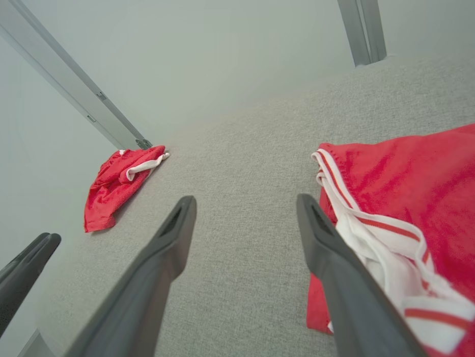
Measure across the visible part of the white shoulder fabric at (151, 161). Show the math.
Physical size ≈ 9.2 cm
Endpoints: (126, 176), (168, 153)
Size in pixels = √((168 - 126)² + (176 - 153)²) = 48 px
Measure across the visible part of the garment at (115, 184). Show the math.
Physical size ≈ 18.5 cm
Endpoints: (84, 224), (143, 150)
Size in pixels = √((143 - 84)² + (224 - 150)²) = 95 px
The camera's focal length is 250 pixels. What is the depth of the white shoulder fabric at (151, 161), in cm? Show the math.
Depth = focal length × physical size / size in pixels = 250 × 9.2 / 48 = 47.9 cm
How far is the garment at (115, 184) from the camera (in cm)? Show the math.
Depth = focal length × physical size / size in pixels = 250 × 18.5 / 95 = 48.7 cm
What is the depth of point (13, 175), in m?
0.88
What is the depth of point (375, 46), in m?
0.60
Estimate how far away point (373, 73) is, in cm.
33.9
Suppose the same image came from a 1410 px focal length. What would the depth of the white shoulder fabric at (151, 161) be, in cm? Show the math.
Depth = focal length × physical size / size in pixels = 1410 × 9.2 / 48 = 270.2 cm
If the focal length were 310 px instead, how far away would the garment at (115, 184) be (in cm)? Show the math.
Depth = focal length × physical size / size in pixels = 310 × 18.5 / 95 = 60.4 cm
